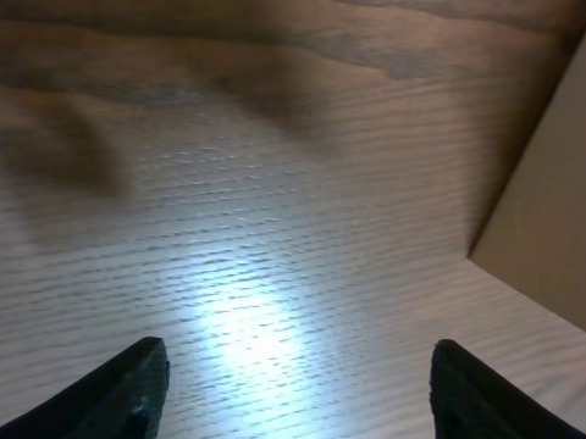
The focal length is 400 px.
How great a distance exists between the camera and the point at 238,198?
13.8 cm

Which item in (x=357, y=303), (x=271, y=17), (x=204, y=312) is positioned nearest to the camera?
(x=271, y=17)

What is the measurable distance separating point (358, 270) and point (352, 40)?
87mm

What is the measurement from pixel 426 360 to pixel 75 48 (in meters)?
0.19

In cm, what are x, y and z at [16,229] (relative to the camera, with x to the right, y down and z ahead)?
(-8.4, 0.3, 12.0)

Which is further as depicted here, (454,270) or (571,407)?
(571,407)

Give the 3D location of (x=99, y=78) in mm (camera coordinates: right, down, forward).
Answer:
(-56, -41, 114)

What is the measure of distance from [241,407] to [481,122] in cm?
15.6

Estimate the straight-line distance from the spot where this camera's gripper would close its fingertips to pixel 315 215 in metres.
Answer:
0.07

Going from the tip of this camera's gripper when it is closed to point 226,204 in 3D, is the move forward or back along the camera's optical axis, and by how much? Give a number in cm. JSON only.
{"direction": "forward", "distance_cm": 4.3}

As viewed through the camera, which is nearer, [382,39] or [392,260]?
[382,39]

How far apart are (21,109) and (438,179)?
0.480 feet

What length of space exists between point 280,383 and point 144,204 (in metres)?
0.10

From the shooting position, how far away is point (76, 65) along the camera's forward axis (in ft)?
0.36

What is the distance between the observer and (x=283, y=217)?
5.76 inches

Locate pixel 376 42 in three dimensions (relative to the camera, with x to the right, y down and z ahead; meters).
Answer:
(0.029, -0.061, 0.135)

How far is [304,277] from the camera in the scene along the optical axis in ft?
0.52

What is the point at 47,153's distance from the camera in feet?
0.38

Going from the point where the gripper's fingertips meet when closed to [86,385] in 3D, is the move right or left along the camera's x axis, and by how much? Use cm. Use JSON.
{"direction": "left", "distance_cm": 3.5}

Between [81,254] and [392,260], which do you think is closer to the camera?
[81,254]

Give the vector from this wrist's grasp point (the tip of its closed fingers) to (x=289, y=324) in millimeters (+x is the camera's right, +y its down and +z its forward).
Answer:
(-1, 9, 68)

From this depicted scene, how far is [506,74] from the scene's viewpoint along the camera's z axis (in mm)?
156

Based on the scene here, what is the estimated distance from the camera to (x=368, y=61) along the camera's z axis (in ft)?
0.45

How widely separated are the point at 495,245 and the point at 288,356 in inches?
3.99

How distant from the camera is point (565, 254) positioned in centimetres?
14.2

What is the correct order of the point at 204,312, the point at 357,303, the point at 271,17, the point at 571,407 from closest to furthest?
the point at 271,17
the point at 204,312
the point at 357,303
the point at 571,407

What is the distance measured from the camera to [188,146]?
12.7cm
